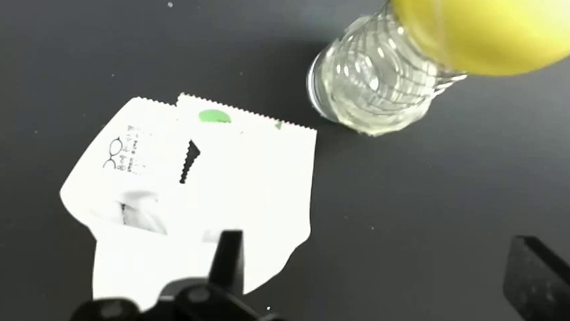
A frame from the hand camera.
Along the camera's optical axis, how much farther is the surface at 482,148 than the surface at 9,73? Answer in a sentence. The gap is 4.5 centimeters.
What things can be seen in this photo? Clear glass, yellow rounded object, white papers, dark gripper parts
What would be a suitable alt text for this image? A yellow rounded object above a clear glass, beside white papers on a dark surface.
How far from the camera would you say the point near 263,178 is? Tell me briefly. Around 30.2 centimeters.
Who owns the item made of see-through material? The photo can't tell us who owns it.
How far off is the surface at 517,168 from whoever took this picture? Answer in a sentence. It's about 32.9 centimeters away.
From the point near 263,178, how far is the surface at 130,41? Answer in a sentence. I get 11.0 centimeters.
